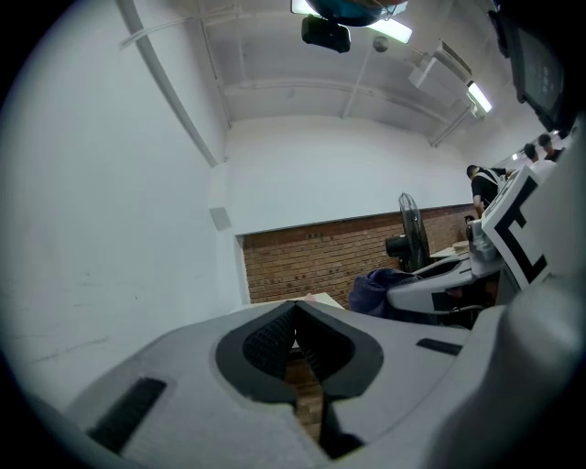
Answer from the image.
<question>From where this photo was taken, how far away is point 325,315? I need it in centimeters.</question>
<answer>Close to 8.0cm.</answer>
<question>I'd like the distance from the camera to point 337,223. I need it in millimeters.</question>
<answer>I'd estimate 1530mm.</answer>
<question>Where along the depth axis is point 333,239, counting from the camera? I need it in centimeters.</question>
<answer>Point 333,239 sits about 149.3cm away.</answer>
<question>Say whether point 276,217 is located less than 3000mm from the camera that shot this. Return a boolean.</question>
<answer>true</answer>
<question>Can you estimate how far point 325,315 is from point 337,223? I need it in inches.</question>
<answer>Around 60.5in.</answer>
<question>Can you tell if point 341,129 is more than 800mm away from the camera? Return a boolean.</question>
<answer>true</answer>
